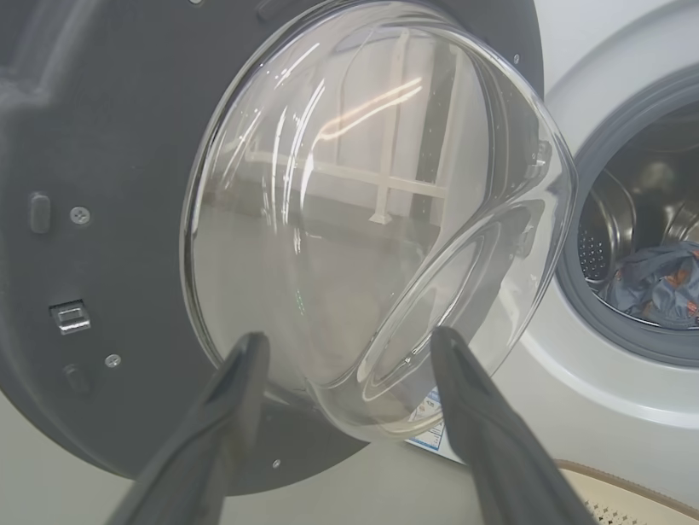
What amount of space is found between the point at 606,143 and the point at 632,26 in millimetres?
108

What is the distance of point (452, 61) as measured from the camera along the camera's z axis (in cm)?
23.8

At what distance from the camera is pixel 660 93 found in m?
0.38

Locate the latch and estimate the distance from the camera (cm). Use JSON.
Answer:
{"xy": [69, 317], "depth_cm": 18.3}

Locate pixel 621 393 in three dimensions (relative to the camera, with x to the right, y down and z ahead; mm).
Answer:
(344, 166, 507)

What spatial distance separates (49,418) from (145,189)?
118mm

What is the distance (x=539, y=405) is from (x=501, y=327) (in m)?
0.29

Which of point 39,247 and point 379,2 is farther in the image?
point 379,2

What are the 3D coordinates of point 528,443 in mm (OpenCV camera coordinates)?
(30, 31, 69)

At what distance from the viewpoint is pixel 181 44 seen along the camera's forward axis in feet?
0.56

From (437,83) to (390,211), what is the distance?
0.08m

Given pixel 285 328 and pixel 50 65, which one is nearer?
pixel 50 65

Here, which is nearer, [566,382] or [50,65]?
[50,65]

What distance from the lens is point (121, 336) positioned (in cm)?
19.9

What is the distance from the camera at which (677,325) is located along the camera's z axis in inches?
19.78

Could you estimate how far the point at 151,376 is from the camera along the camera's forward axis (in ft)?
0.71

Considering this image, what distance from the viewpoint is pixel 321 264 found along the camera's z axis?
8.36 inches

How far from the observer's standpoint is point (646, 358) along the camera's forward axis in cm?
48.2
